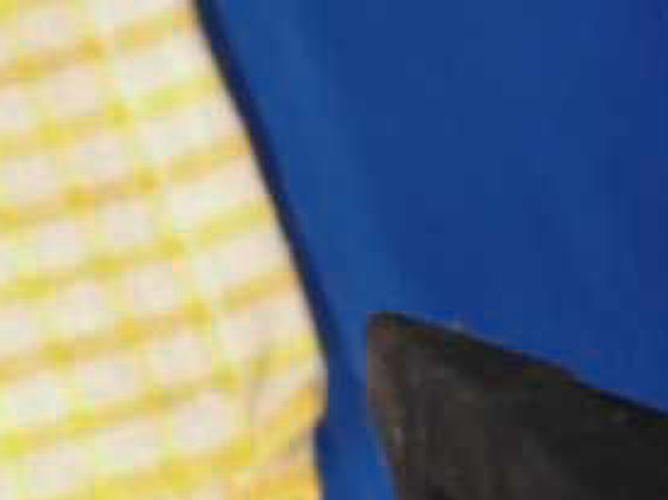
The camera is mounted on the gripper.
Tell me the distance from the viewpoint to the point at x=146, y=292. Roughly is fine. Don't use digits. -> Twenty-nine centimetres
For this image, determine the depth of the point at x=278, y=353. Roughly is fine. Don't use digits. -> Twenty-nine centimetres
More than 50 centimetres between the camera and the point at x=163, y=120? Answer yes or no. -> No
